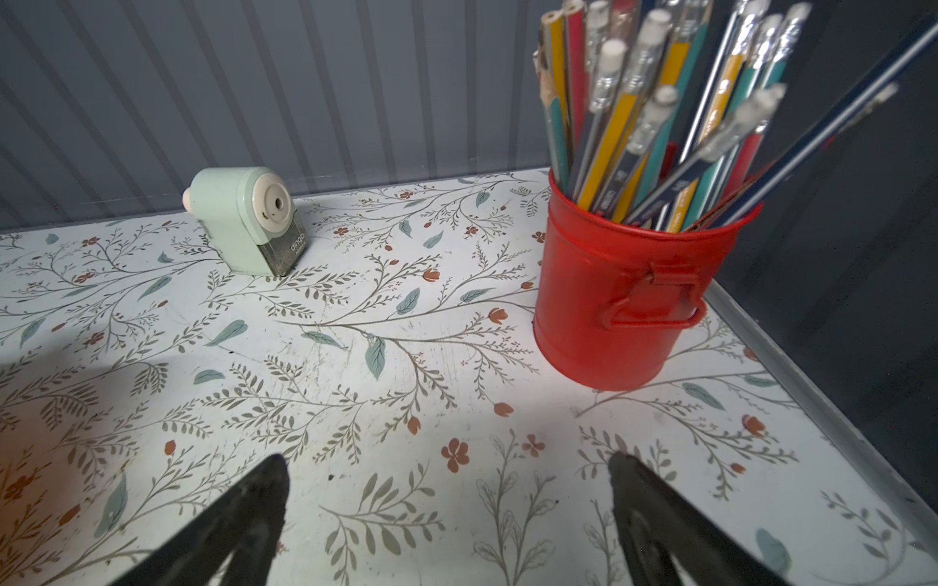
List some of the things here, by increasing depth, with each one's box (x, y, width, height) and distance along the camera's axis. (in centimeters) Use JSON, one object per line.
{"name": "pencil", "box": [625, 84, 160, 142], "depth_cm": 8.5}
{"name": "pencil", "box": [576, 9, 95, 202], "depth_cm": 10.2}
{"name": "pencil", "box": [564, 39, 62, 161], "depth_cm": 10.4}
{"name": "pencil", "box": [659, 0, 50, 86], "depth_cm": 10.5}
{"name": "pencil", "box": [614, 0, 98, 222], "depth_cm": 10.5}
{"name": "pencil", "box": [541, 10, 28, 135], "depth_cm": 12.4}
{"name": "pencil", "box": [584, 0, 26, 88], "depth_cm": 12.5}
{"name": "pencil", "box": [563, 0, 26, 146], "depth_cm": 13.5}
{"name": "pencil", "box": [539, 68, 29, 124], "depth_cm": 14.4}
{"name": "pencil", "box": [681, 14, 101, 215], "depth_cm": 15.6}
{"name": "pencil", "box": [666, 0, 102, 233], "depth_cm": 16.0}
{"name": "red metal bucket", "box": [534, 176, 225, 215], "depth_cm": 16.5}
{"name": "mint green pencil sharpener", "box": [183, 167, 124, 110], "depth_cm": 26.5}

